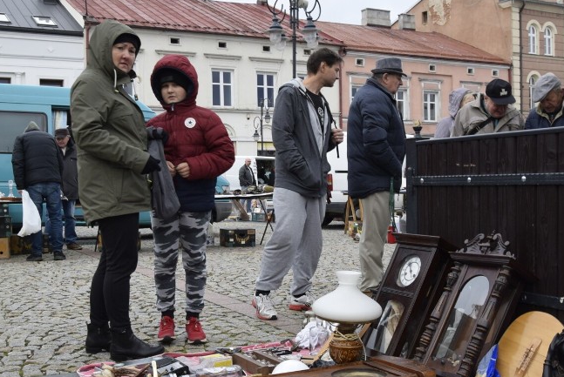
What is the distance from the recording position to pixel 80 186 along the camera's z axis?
4478 millimetres

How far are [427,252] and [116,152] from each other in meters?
1.86

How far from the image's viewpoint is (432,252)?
4.21m

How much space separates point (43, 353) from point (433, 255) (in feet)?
8.32

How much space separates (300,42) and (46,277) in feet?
91.4

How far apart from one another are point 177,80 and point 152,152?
55cm

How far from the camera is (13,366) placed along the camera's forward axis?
4391 millimetres

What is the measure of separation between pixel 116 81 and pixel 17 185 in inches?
258

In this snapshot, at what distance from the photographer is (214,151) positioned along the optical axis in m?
5.01

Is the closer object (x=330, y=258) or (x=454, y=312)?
(x=454, y=312)

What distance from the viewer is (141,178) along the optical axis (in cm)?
456

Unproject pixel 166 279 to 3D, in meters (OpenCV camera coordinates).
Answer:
(-0.77, 0.61, 4.98)

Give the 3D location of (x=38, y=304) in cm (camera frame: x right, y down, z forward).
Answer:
(-219, 104, 666)

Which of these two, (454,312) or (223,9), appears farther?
(223,9)

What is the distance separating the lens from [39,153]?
10449mm

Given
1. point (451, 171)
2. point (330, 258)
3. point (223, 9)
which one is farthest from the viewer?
point (223, 9)

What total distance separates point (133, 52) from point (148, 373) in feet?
6.36

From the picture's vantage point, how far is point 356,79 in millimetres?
36328

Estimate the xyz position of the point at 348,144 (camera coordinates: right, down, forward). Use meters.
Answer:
(0.54, -0.37, 6.21)

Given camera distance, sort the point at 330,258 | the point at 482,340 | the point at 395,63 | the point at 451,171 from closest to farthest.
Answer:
the point at 482,340
the point at 451,171
the point at 395,63
the point at 330,258

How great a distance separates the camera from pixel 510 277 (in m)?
3.72

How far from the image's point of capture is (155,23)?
104ft

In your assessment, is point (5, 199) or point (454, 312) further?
point (5, 199)
